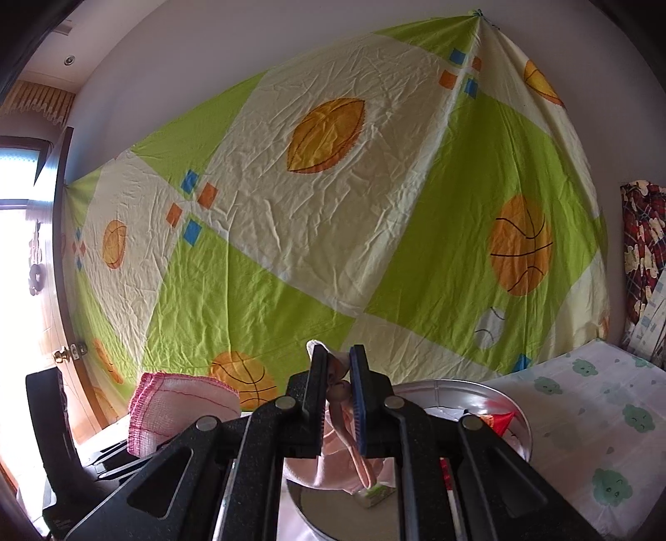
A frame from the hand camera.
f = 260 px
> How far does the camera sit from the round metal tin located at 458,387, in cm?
Roughly 31.5 cm.
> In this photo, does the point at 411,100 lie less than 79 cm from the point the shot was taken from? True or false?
True.
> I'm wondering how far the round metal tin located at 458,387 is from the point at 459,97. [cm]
Roughly 46.8 cm.
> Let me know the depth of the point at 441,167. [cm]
Roughly 33.5 cm.
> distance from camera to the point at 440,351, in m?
Roughly 0.400 m.
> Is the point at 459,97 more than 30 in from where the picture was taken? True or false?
False.
